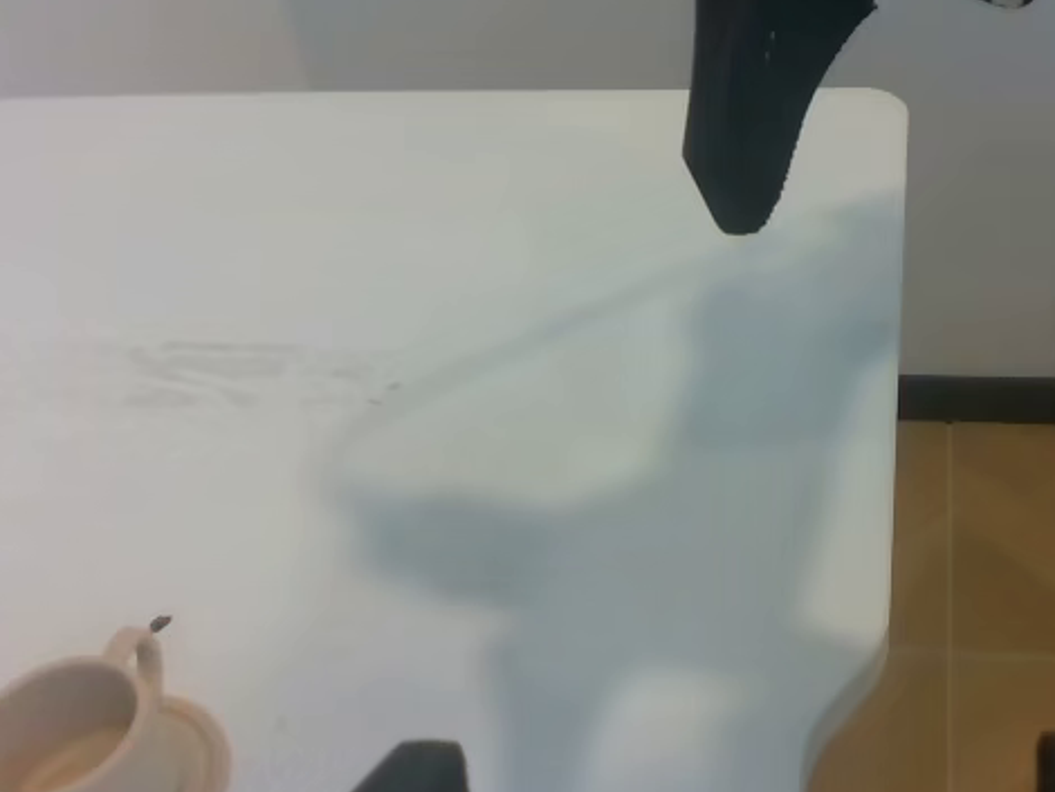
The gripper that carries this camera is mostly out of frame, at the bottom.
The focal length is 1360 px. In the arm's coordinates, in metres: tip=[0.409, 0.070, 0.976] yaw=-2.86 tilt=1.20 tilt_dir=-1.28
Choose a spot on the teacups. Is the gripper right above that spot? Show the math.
Teacups: at (63, 741)
Going straight down, the gripper lands: below the picture
Gap right in the picture ≈ -0.188 m
Gap up in the picture ≈ 0.153 m
Picture right, in the arm's axes = (cos(yaw), sin(yaw)) = (cos(-2.86), sin(-2.86)) = (-0.961, -0.278)
Picture up, in the arm's axes = (-sin(yaw), cos(yaw)) = (0.278, -0.961)
Move = gap right × picture right + gap up × picture up = -0.188 × (-0.961, -0.278) + 0.153 × (0.278, -0.961) = (0.223, -0.095) m
Target = tip + move = (0.409, 0.070) + (0.223, -0.095) = (0.632, -0.025) m
Distance to move = √(0.223² + (-0.095)²) = 0.242 m
Lined up (within 0.02 m)? 0.242 ≥ 0.02, so no
